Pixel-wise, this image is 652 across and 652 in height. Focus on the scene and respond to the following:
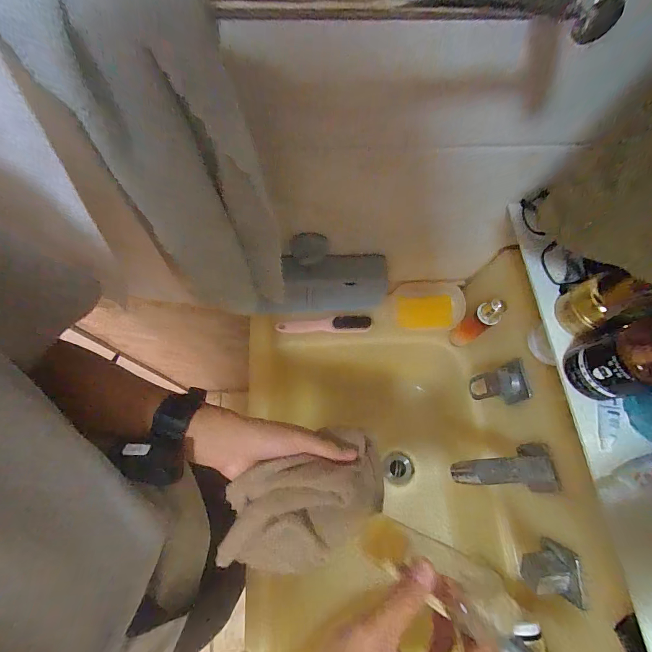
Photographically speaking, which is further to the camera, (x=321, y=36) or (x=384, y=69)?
(x=384, y=69)

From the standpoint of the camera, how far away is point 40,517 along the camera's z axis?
23.9cm

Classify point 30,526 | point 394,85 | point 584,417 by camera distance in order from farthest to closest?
point 584,417 → point 394,85 → point 30,526

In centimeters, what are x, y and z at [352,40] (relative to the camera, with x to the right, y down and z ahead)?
(1.7, -18.8, 22.0)

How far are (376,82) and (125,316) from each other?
660 mm

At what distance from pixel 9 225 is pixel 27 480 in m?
0.21

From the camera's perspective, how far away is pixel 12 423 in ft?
0.74

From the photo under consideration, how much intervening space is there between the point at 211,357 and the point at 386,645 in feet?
2.64

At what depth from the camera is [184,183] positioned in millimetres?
280

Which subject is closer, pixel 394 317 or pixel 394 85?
pixel 394 85

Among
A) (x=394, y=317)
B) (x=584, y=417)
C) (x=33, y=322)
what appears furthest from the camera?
(x=394, y=317)

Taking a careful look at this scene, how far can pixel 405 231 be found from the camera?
1.566 ft

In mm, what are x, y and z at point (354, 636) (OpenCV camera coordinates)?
(20, 212, 228)

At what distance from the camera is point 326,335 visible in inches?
25.78

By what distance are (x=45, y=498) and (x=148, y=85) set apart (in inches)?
11.53

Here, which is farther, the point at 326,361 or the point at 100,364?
the point at 326,361

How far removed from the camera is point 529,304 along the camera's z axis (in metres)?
0.55

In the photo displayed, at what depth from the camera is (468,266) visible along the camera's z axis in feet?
1.92

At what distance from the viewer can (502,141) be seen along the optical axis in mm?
359

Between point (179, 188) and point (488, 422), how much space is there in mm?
614

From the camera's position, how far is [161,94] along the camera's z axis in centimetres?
21.4

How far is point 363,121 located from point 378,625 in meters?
0.41

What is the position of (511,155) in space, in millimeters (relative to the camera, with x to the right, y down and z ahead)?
(208, -191, 375)
